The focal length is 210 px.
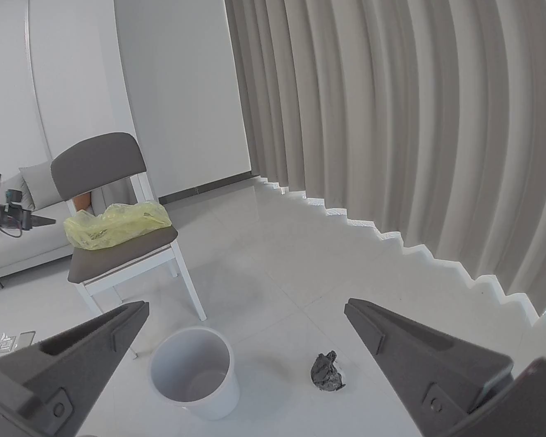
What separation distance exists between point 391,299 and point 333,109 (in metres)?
1.102

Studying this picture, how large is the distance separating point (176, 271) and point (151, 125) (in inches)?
58.27

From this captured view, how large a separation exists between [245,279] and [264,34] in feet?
6.034

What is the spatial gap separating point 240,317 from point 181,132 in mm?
1838

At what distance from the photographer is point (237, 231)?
1.488 meters

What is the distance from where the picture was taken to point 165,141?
1859 millimetres

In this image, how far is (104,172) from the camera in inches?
28.09

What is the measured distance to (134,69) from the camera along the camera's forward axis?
1.433 metres

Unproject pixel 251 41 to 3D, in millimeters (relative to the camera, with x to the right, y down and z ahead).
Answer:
(-149, -1583, 1527)

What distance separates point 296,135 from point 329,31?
81.3cm

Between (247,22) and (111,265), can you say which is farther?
(247,22)

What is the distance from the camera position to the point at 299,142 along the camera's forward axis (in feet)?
5.503

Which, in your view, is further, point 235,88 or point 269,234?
point 235,88

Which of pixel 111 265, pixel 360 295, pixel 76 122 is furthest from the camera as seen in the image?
pixel 76 122

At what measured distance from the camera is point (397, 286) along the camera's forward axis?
89.9 cm

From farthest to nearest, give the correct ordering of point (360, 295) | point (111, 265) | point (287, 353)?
point (360, 295) > point (287, 353) > point (111, 265)

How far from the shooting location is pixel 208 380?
0.608 m

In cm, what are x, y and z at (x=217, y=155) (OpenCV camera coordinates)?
(-60.5, -68.9, 221.7)

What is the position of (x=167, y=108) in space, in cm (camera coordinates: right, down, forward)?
(-101.1, -106.8, 175.1)

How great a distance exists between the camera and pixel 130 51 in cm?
133.8

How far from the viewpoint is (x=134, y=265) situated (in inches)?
22.67

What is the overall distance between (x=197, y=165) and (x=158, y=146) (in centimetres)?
47.0

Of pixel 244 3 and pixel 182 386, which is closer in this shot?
pixel 182 386
